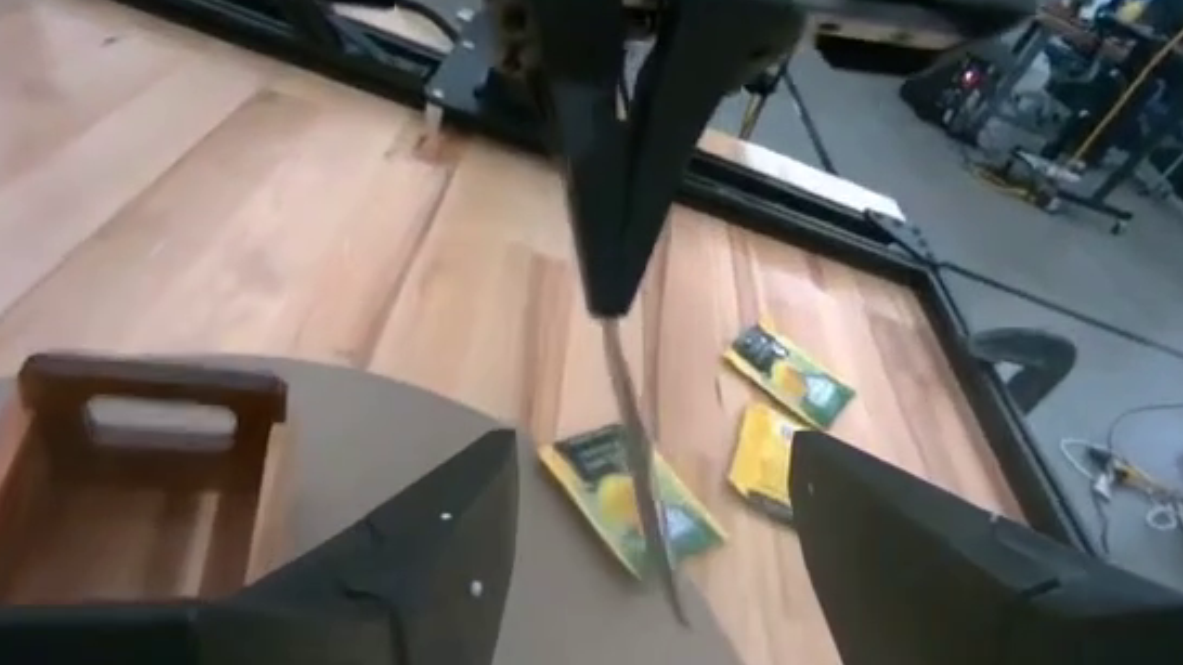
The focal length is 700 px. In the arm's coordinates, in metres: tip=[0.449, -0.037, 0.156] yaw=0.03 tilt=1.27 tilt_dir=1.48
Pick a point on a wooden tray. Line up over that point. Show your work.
Wooden tray: at (118, 507)
Spot straight below the gripper: below the image
Offset right in the image: about -0.120 m
Offset up in the image: about 0.070 m
Image right, in the arm's axes = (cos(yaw), sin(yaw)) = (cos(0.03), sin(0.03)) = (1.000, 0.030)
Image up, in the arm's axes = (-sin(yaw), cos(yaw)) = (-0.030, 1.000)
Move = offset right * image right + offset up * image up = -0.120 * (1.000, 0.030) + 0.070 * (-0.030, 1.000) = (-0.122, 0.066) m
Goal = tip + move = (0.449, -0.037) + (-0.122, 0.066) = (0.327, 0.029) m
Length of the move = sqrt((-0.122)^2 + 0.066^2) = 0.139 m
Already lined up (within 0.02 m)? 0.139 >= 0.02, so no
